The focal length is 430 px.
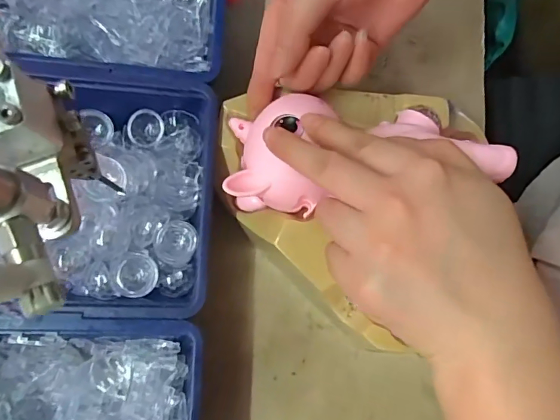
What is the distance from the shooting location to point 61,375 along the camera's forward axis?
9.81 inches

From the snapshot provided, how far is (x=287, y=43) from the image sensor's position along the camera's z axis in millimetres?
236

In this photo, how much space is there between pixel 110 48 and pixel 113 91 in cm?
4.1

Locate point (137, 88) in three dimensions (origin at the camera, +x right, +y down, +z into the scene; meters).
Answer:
(-0.088, -0.075, 0.268)

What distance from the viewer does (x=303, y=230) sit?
26.1 centimetres

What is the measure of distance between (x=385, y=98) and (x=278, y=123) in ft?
0.27

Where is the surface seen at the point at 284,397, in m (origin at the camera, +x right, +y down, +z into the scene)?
(0.003, 0.125, 0.290)

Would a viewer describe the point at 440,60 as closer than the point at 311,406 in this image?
No

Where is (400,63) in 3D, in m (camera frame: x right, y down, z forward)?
(0.095, -0.116, 0.343)

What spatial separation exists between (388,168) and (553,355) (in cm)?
9.9

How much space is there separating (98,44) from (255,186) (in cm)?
14.8

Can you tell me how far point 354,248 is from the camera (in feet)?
0.62

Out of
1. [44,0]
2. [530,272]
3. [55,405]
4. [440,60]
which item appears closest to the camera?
[530,272]

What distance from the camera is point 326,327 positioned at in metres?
0.30

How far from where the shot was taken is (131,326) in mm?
241

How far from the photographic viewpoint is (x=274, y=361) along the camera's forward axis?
0.974 feet

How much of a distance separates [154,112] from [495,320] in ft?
0.75

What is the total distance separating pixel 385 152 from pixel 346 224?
0.130 feet

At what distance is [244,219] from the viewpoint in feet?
0.92

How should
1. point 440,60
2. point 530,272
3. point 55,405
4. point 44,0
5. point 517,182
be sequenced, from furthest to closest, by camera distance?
1. point 517,182
2. point 440,60
3. point 44,0
4. point 55,405
5. point 530,272

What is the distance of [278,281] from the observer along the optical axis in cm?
30.3

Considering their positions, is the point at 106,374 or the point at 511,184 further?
the point at 511,184

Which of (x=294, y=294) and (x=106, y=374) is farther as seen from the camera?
(x=294, y=294)
